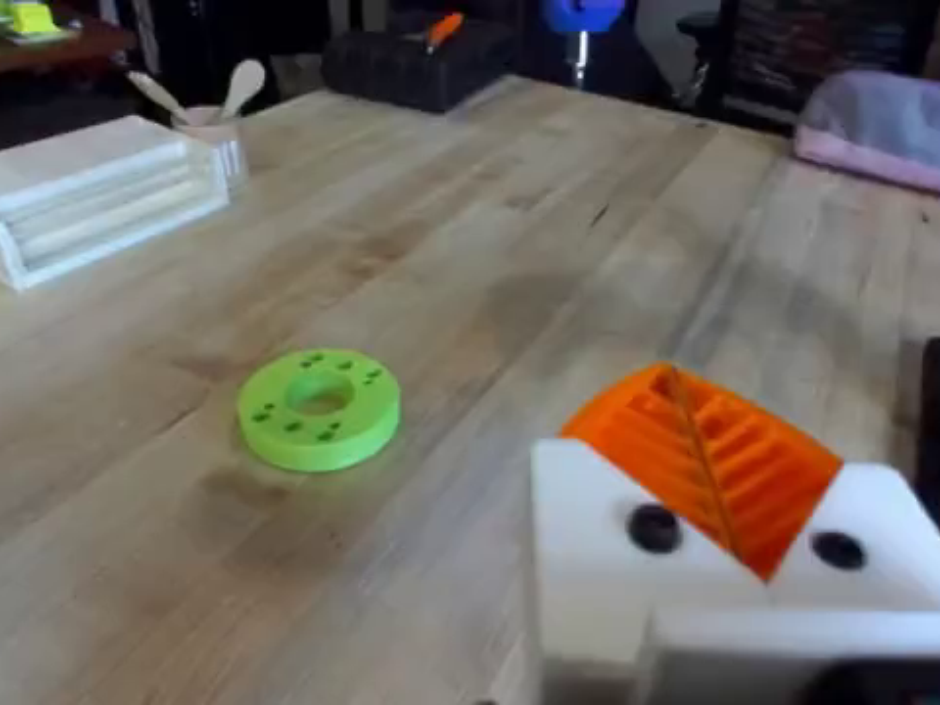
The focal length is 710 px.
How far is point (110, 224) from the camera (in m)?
0.554
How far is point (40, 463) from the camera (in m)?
0.378
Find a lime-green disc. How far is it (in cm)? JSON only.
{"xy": [318, 400], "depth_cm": 42.3}
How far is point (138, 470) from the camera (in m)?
0.378
